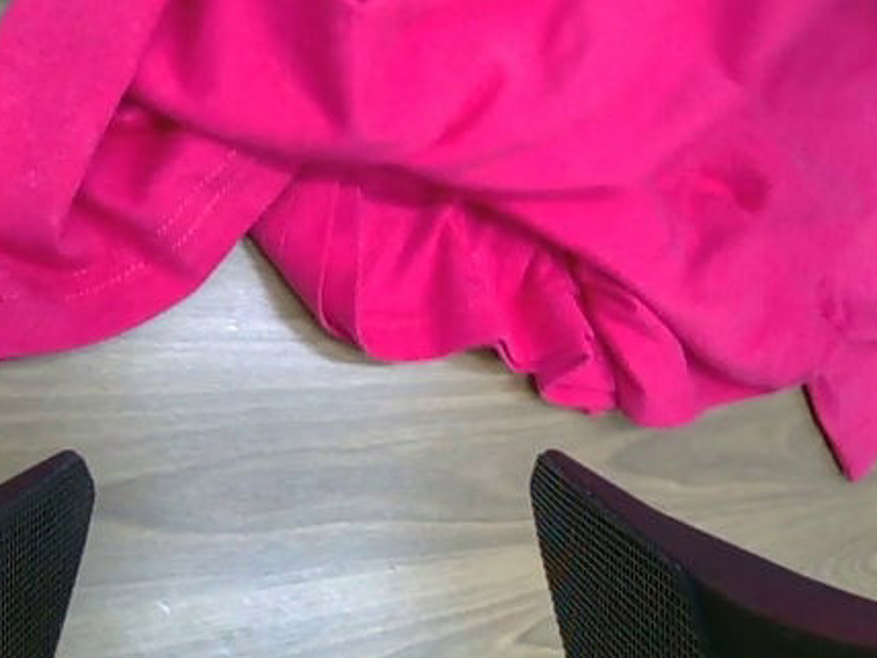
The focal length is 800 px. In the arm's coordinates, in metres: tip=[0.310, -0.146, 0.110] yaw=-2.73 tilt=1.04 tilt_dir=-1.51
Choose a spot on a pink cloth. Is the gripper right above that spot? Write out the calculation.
Pink cloth: at (609, 126)
Going straight down, the gripper lands at: (149, 446)
Offset right in the image ≈ 0.165 m
Offset up in the image ≈ 0.115 m
Image right, in the arm's axes = (cos(yaw), sin(yaw)) = (cos(-2.73), sin(-2.73)) = (-0.916, -0.400)
Image up, in the arm's axes = (-sin(yaw), cos(yaw)) = (0.400, -0.916)
Move = offset right × image right + offset up × image up = 0.165 × (-0.916, -0.400) + 0.115 × (0.400, -0.916) = (-0.105, -0.171) m
Goal = tip + move = (0.310, -0.146) + (-0.105, -0.171) = (0.205, -0.317) m
Length of the move = √((-0.105)² + (-0.171)²) = 0.201 m
Lined up (within 0.02 m)? 0.201 ≥ 0.02, so no
